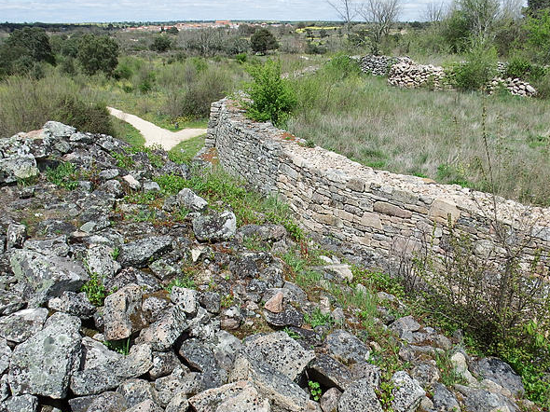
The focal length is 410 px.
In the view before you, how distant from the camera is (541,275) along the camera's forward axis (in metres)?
5.16

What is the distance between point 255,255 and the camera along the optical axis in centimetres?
493

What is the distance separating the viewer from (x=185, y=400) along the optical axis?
9.41ft

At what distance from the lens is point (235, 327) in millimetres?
3905

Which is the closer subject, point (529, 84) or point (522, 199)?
point (522, 199)

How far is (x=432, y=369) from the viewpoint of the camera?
3.89 metres

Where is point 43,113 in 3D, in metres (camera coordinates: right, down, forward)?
(-6.09, -2.44, 10.34)

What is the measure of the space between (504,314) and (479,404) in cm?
116

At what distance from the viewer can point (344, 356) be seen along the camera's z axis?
12.6 feet

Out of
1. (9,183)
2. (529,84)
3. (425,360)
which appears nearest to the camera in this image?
(425,360)

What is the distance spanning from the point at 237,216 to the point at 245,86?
5.68m

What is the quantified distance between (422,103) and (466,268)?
8.77m

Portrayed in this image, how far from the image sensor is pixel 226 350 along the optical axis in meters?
3.55

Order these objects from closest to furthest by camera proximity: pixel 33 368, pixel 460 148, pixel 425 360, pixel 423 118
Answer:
pixel 33 368
pixel 425 360
pixel 460 148
pixel 423 118

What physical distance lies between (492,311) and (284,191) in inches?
167

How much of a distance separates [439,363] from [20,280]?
404 centimetres

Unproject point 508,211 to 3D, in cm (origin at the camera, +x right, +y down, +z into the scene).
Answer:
(301, 6, 568)

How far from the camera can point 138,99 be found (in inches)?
787

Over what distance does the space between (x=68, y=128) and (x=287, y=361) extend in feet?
19.6

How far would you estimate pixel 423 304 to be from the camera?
524 cm

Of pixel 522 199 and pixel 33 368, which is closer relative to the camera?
pixel 33 368

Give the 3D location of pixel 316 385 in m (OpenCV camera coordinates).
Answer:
(0.33, 1.45, 3.45)
